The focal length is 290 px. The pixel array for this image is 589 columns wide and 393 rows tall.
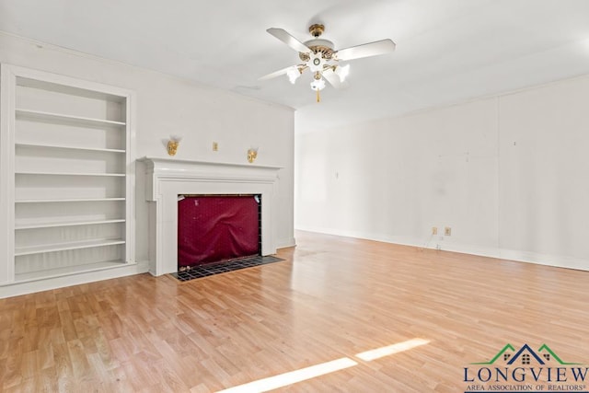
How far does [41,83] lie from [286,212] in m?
3.55

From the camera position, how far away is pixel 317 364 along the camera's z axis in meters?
1.68

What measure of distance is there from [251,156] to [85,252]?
8.16 feet

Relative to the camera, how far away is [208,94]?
165 inches

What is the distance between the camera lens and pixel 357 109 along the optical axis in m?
5.29

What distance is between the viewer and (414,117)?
5434mm

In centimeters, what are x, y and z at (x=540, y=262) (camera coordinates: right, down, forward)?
(337, 91, 403)

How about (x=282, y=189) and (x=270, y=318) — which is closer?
(x=270, y=318)

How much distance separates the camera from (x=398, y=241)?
5605 mm

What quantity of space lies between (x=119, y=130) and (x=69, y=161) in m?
0.62

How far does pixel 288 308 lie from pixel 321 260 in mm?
1835

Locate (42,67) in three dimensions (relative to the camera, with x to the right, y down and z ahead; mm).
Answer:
(-2529, -1295, 2959)

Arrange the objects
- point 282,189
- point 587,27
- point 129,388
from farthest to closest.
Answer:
point 282,189
point 587,27
point 129,388

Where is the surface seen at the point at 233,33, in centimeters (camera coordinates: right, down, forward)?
(-57, -153, 277)

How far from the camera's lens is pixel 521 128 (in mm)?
4219

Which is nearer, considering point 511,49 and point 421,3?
point 421,3

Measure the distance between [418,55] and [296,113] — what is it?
2.85 metres

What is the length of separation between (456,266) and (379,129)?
313 centimetres

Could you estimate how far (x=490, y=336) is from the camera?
199 cm

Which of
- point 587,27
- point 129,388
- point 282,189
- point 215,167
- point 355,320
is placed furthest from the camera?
point 282,189

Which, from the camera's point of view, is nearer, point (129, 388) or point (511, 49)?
point (129, 388)

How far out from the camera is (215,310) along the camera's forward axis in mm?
2430

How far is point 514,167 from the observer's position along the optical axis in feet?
14.1
